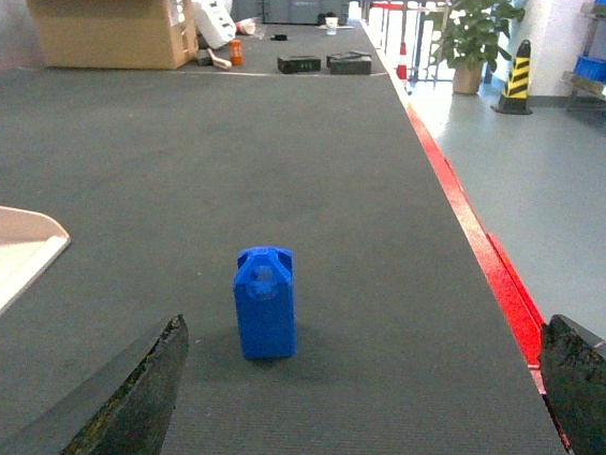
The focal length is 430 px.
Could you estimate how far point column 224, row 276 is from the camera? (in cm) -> It's 46.8 centimeters away.
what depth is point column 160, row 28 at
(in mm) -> Point column 160, row 28 sits about 1429 millimeters away.
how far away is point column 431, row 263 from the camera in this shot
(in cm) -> Estimated at 48.7 centimeters.
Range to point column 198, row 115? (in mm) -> 1020 millimeters from the camera.
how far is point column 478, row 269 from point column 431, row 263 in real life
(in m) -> Estimated: 0.052 meters.
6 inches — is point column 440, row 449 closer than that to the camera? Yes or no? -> No
